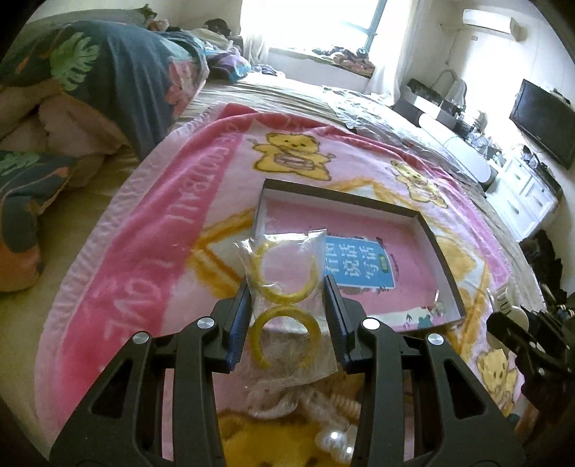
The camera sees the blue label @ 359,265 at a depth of 30 centimetres.
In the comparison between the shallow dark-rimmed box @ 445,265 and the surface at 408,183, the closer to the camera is the shallow dark-rimmed box @ 445,265.
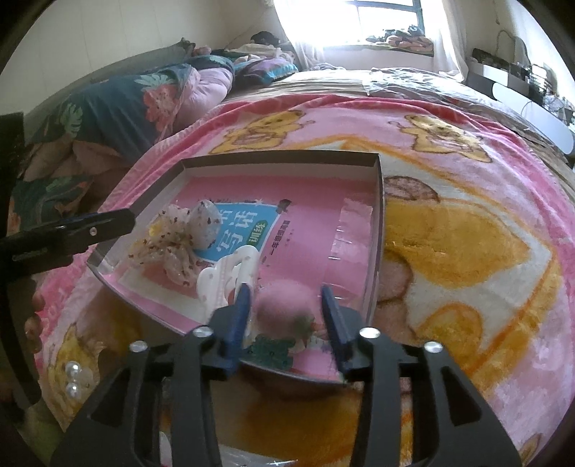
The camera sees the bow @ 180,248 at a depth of 19 centimetres.
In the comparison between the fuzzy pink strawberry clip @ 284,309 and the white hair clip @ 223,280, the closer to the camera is the fuzzy pink strawberry clip.
